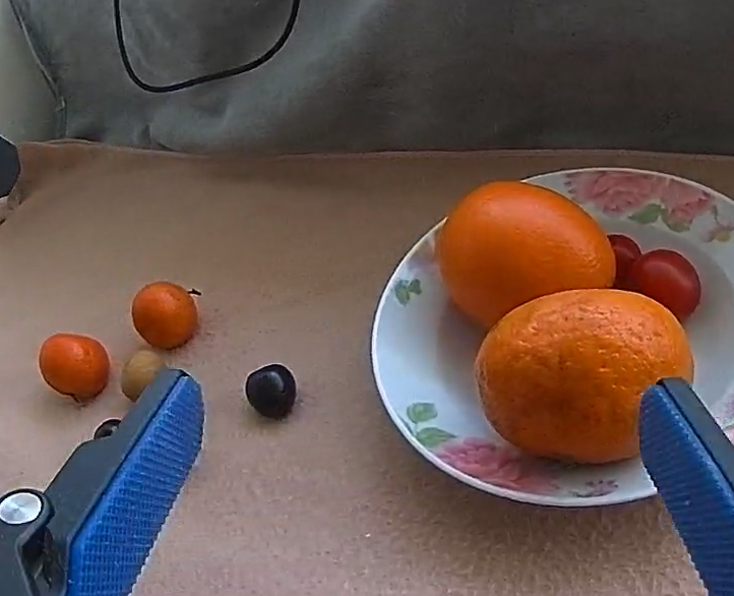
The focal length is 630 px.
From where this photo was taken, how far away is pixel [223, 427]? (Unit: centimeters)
Estimated at 28.9cm.

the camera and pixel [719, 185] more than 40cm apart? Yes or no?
No.

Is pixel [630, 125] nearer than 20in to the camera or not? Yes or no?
Yes.

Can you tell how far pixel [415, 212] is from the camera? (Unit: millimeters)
I'd estimate 356mm.

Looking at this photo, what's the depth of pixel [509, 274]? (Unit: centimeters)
Roughly 23.6cm from the viewpoint.

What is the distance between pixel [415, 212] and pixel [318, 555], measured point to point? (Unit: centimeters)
Around 20.2cm.

